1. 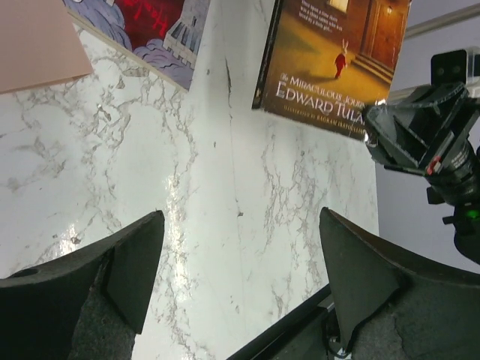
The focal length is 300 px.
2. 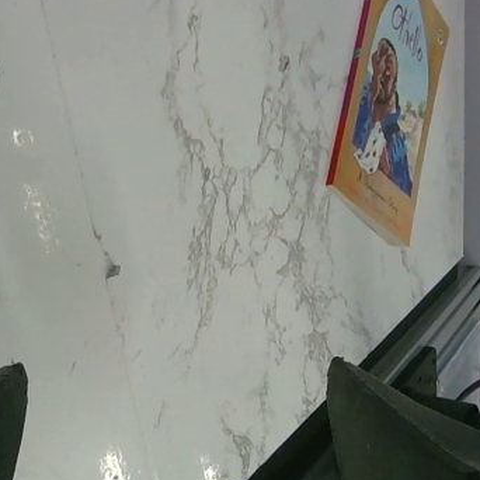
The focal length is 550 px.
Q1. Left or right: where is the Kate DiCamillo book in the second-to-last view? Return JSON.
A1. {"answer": "right"}

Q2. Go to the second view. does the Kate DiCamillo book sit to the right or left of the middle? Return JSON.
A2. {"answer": "right"}

